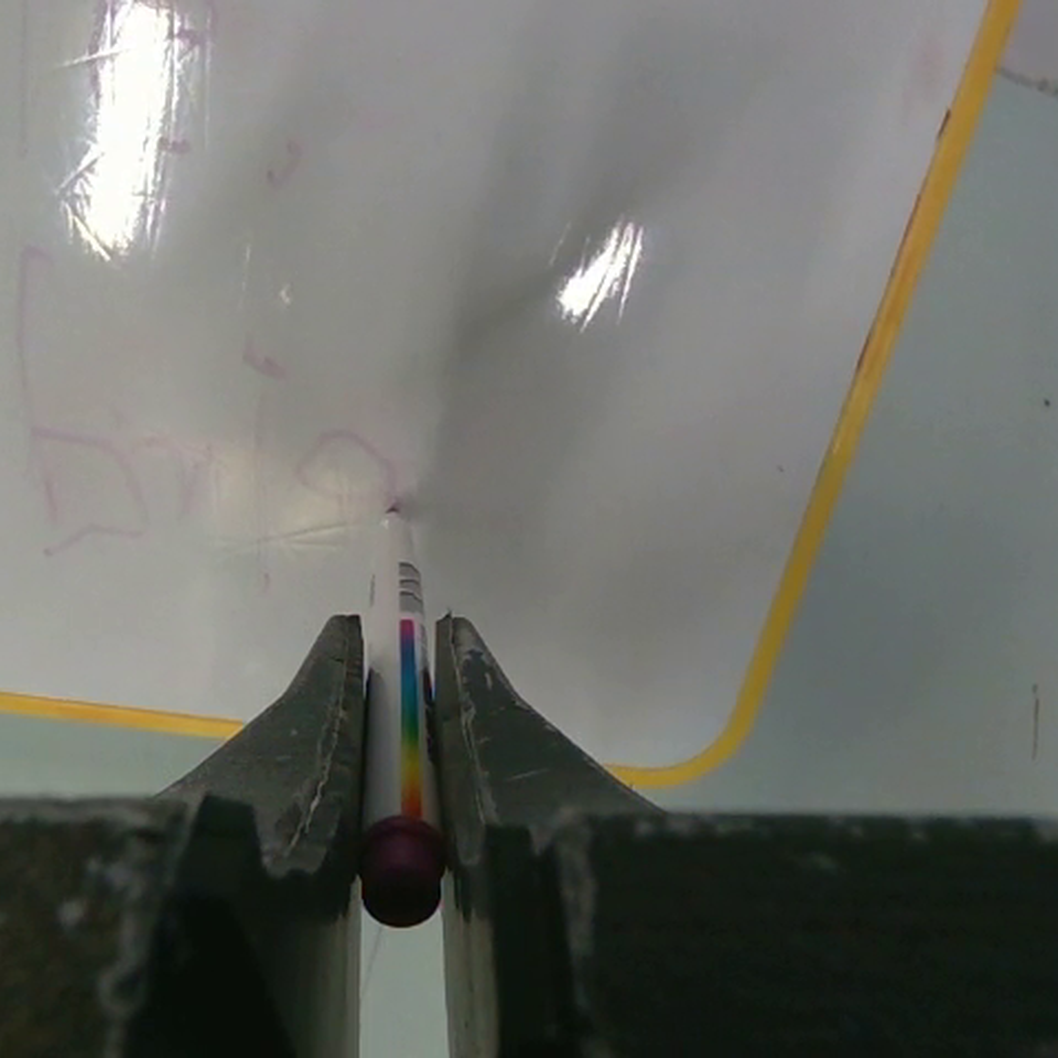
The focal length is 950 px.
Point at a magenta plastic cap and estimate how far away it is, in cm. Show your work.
Position in the image: (404, 849)
Edges: (402, 816), (402, 926)
Apparent size = 926 - 816 = 110 px
Actual size ~ 1.0 cm
Depth = focal length * actual size / apparent size = 950 * 1.0 / 110 = 8.6 cm
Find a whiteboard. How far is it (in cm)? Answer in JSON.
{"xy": [1, 307], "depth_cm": 20.9}
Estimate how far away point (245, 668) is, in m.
0.247
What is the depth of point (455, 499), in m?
0.230
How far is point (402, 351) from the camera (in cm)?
21.5
